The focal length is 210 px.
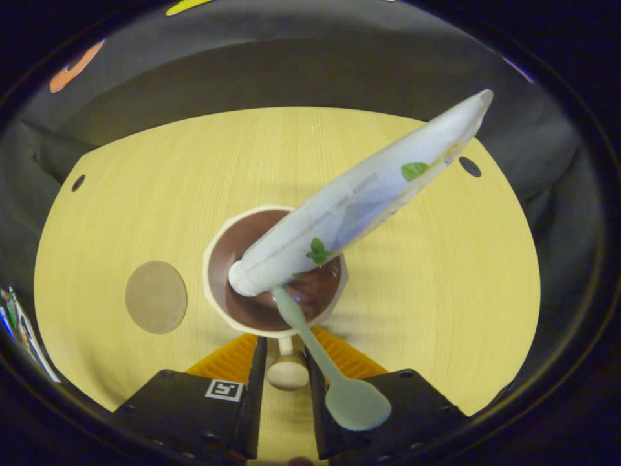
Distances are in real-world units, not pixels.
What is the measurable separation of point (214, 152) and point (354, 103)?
266 millimetres

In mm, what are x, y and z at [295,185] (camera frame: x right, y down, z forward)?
(-15, -60, 231)

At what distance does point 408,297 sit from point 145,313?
26.6 cm

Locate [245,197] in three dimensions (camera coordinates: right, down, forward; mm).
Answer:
(-69, -45, 221)

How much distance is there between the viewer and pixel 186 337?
0.491 ft

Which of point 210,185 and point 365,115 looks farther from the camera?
point 365,115

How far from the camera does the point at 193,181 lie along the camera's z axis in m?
0.23

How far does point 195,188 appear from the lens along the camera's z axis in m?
0.23

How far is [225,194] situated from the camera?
0.729 feet

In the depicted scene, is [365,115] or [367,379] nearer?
[367,379]

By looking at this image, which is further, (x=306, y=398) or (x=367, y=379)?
(x=306, y=398)

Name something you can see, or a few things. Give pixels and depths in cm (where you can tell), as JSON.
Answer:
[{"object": "pale green toothbrush", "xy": [319, 363]}, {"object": "white toothpaste tube", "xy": [365, 194]}, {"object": "cream cup", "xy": [216, 292]}, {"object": "round tan coaster", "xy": [155, 296], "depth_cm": 16.4}]

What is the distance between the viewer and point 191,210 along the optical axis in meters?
0.21

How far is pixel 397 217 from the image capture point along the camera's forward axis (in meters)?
0.22

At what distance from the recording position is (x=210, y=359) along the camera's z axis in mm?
81

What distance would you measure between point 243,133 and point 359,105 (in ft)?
0.72

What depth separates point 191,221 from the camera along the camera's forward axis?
0.671 feet

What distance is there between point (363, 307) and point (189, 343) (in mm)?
166
